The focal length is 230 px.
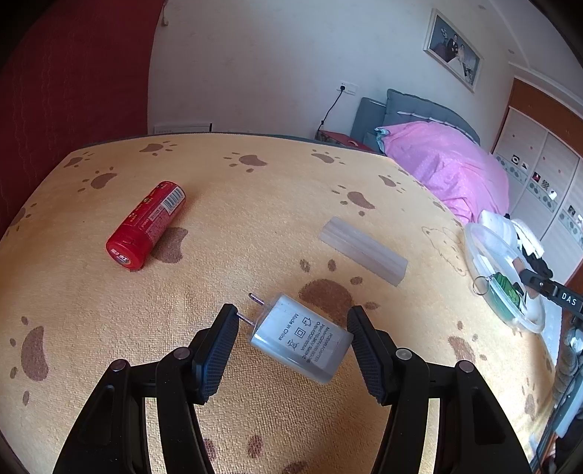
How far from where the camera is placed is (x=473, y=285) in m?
0.234

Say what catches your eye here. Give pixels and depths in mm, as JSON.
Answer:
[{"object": "red can", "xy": [147, 224], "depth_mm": 151}, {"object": "pale block", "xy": [364, 250], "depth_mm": 205}, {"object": "yellow paw-print cloth", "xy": [254, 228], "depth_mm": 214}, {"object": "grey power adapter", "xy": [302, 337], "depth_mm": 96}]

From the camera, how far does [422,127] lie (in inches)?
56.30

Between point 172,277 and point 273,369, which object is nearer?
point 273,369

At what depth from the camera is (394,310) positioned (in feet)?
0.578

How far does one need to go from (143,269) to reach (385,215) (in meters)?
0.293

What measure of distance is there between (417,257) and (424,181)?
3.890 ft

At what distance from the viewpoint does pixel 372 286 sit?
192mm

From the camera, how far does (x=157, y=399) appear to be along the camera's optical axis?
0.046m

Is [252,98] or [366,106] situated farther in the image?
[366,106]

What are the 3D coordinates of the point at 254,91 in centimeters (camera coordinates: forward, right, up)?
(131.2, -25.0, 99.0)

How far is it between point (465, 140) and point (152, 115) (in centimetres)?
226.4

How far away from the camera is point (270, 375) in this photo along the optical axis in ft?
0.387

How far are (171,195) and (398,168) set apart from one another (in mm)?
522

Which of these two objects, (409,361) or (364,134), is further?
(364,134)

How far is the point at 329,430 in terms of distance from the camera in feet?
0.316

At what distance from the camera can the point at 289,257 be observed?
196mm

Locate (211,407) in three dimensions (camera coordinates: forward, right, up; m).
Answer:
(0.094, -0.045, -0.093)
